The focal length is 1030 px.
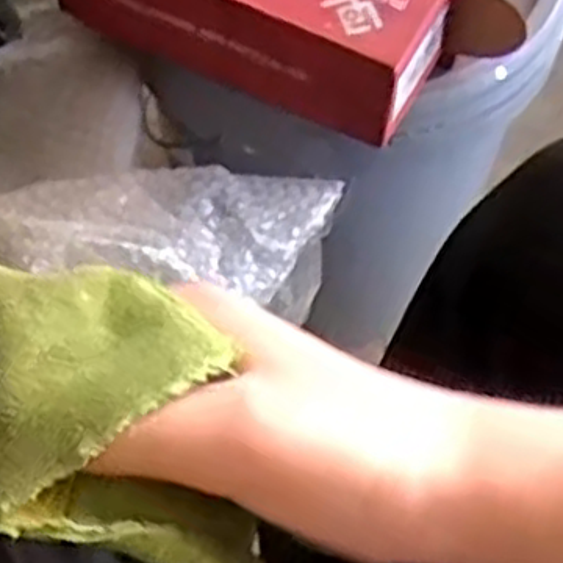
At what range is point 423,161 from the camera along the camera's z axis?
65.7 centimetres

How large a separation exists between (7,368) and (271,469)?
68 mm

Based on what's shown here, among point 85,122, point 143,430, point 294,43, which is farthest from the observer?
point 85,122

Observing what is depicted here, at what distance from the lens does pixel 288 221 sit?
0.632 meters

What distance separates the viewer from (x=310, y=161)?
25.58 inches

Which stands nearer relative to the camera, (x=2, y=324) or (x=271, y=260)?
(x=2, y=324)

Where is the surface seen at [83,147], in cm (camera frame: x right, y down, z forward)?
(-11.7, -7.9, 60.4)

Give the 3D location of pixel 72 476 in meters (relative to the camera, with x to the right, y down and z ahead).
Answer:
(-0.048, 0.045, 0.235)

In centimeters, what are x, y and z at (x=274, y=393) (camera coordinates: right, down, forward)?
(-0.2, 2.8, 26.0)

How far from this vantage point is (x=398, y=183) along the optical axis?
2.258 feet

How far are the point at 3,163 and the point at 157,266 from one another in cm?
12.8

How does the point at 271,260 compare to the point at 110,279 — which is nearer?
the point at 110,279

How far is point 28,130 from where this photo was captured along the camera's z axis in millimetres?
621

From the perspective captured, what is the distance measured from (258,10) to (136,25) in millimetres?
93

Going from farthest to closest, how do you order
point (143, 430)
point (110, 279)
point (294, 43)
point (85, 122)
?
point (85, 122)
point (294, 43)
point (110, 279)
point (143, 430)

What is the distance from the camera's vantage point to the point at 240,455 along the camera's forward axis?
24.8 centimetres

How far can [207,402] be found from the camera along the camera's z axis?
0.246m

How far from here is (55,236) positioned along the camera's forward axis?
520mm

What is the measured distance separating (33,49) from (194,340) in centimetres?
45.1

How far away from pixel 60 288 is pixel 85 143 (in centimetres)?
36.1

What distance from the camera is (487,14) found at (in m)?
0.572

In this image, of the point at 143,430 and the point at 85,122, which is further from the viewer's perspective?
the point at 85,122

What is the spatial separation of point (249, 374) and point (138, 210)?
0.334m
